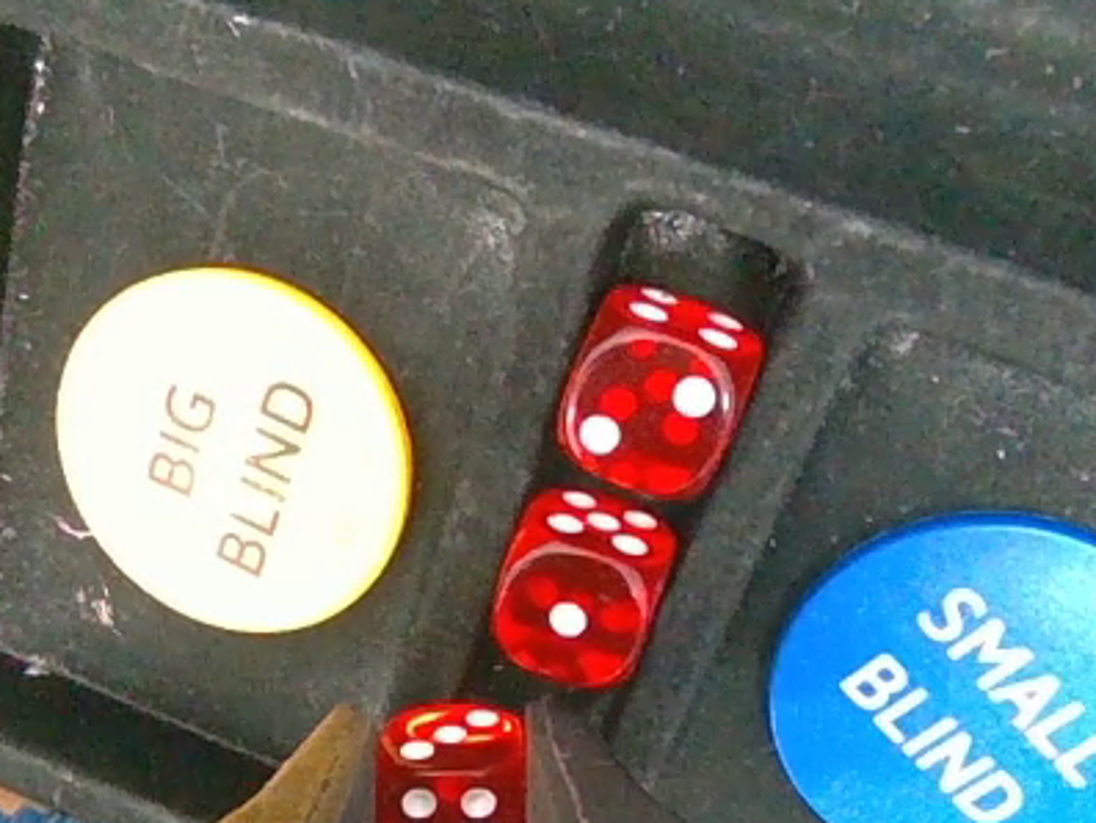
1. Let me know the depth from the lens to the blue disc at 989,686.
About 139mm.
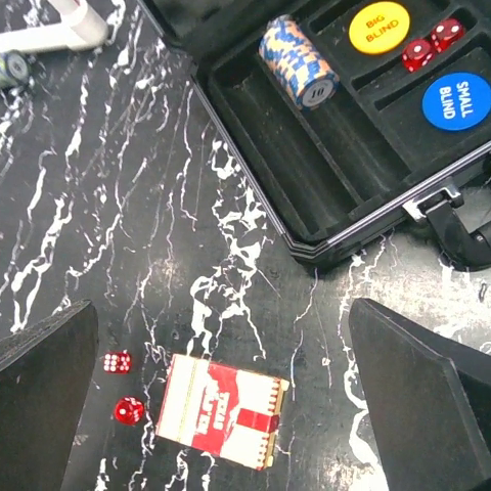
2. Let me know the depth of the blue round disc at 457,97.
About 336mm.
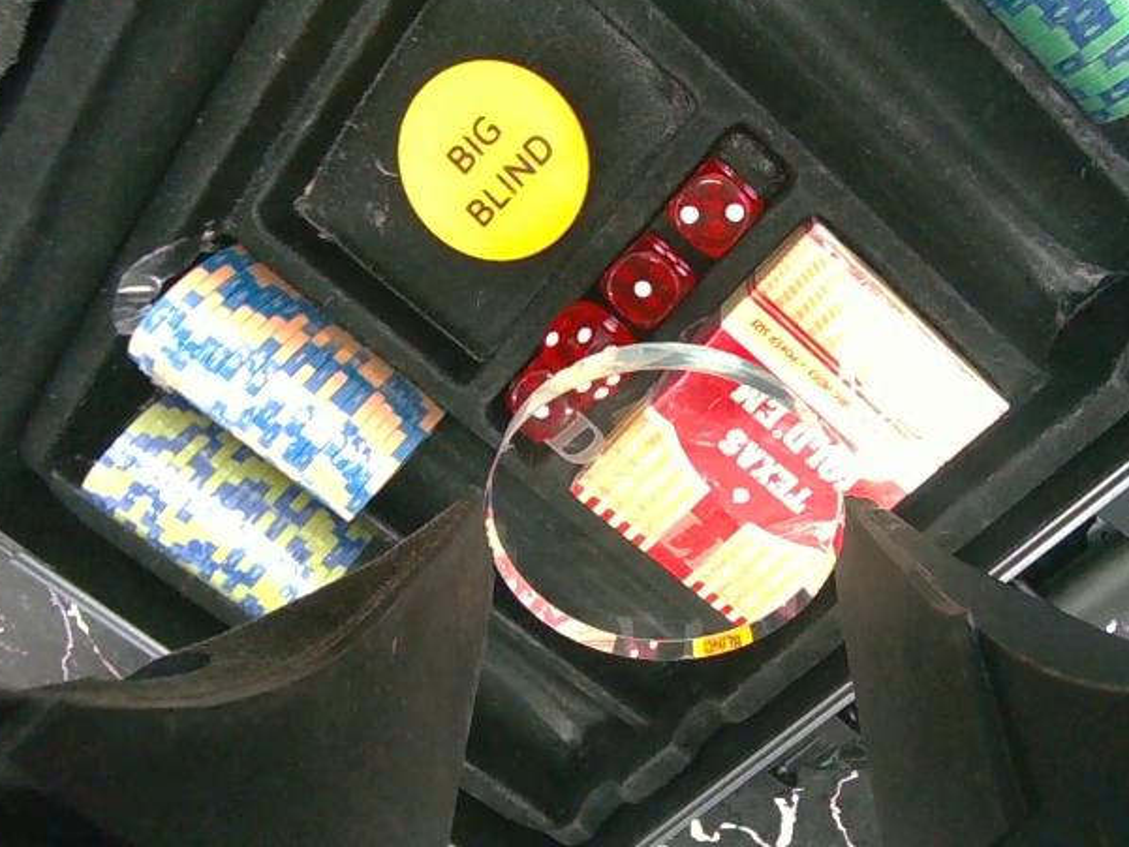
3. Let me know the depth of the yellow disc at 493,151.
About 202mm.
